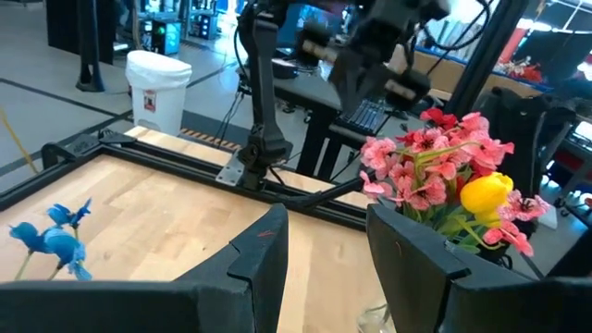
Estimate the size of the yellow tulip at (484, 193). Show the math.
Real size ≈ 4.2 cm
Endpoints: (472, 212), (498, 173)
Size in pixels = sqrt((498 - 472)^2 + (212 - 173)^2) = 47 px
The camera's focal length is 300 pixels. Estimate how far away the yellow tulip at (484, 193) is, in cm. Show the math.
Distance from the camera = focal length * real size / size in pixels = 300 * 4.2 / 47 = 26.8 cm
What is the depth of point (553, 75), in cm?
277.6
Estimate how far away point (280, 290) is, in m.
0.090
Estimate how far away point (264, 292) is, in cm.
7.0
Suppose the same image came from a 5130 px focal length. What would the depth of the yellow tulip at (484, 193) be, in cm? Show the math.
Distance from the camera = focal length * real size / size in pixels = 5130 * 4.2 / 47 = 458.4 cm
